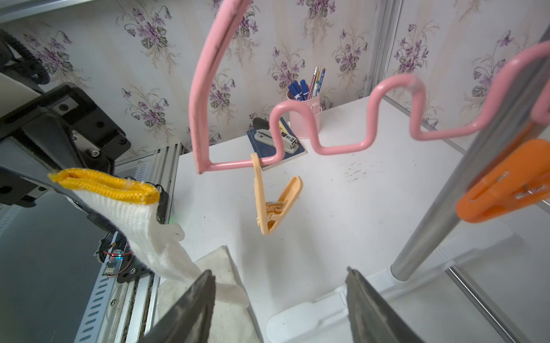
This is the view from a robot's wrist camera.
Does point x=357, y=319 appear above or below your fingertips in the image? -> In the image, point x=357, y=319 is below the fingertips.
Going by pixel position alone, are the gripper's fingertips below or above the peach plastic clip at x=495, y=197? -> The gripper's fingertips appear below the peach plastic clip at x=495, y=197 in the picture.
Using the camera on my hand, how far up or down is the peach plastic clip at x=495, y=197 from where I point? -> Approximately 24 millimeters up.
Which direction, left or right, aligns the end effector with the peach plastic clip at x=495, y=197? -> Right!
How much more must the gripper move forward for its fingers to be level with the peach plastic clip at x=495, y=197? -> 34 millimeters in the pointing direction.
